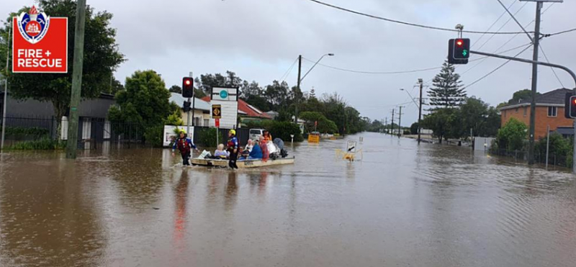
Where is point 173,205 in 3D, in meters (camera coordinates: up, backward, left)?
(-1.46, -9.49, 2.31)

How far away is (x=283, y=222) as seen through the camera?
8.22 meters

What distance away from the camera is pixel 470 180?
16453mm

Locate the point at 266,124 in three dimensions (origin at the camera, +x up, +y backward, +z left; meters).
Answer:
(0.90, -48.72, 2.20)

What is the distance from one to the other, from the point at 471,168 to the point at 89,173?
16.6 m

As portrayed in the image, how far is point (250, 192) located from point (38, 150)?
562 inches

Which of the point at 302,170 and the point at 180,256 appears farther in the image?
the point at 302,170

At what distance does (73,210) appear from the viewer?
8602mm

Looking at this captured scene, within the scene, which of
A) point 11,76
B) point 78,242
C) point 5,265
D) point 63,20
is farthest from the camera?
point 11,76

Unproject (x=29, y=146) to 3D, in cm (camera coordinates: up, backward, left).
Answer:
(-60, -2161, 1191)

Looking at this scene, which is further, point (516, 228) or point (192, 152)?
point (192, 152)

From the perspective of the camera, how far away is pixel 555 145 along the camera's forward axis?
2750 centimetres

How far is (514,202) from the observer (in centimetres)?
1155

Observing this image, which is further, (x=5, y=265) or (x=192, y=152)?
(x=192, y=152)

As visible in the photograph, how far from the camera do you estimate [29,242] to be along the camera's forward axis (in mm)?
6426

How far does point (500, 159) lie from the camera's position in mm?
31391

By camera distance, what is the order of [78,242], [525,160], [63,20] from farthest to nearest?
[525,160] > [63,20] > [78,242]

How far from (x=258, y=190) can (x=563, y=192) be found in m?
9.29

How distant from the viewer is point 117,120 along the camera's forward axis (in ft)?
107

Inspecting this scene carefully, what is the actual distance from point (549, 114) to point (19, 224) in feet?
170

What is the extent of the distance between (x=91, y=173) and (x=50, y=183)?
241 centimetres

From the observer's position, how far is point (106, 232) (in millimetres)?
7129

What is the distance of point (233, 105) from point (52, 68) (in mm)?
15507
